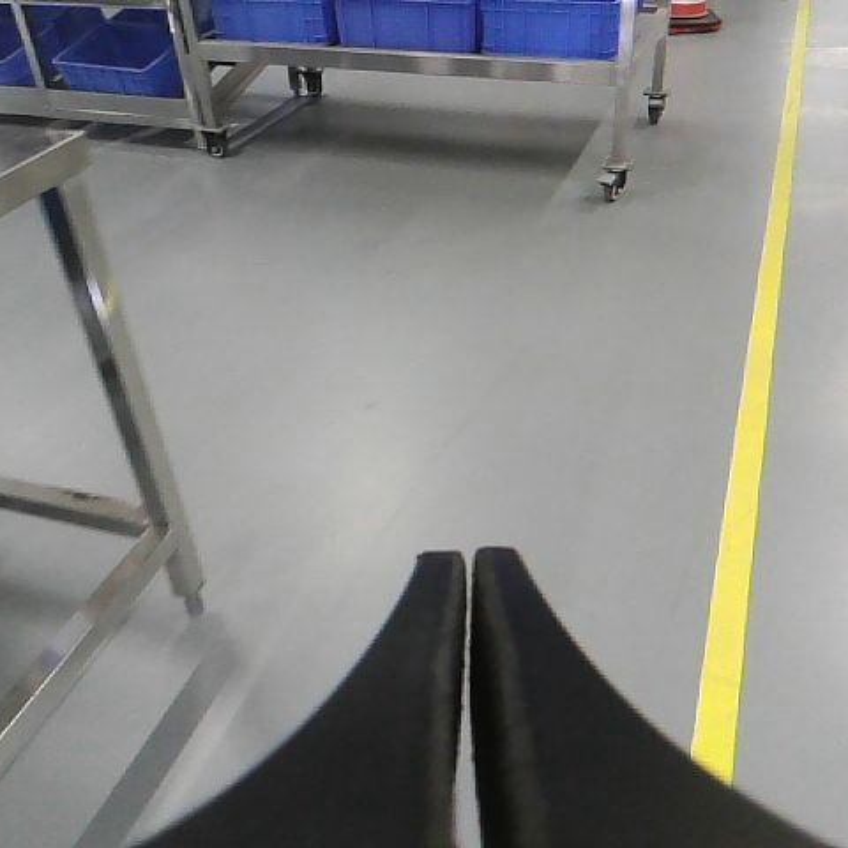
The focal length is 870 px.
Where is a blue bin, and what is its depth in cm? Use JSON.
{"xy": [520, 27], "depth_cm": 261.6}
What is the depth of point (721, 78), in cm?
371.2
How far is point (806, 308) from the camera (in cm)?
215.1
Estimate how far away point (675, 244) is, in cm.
245.9
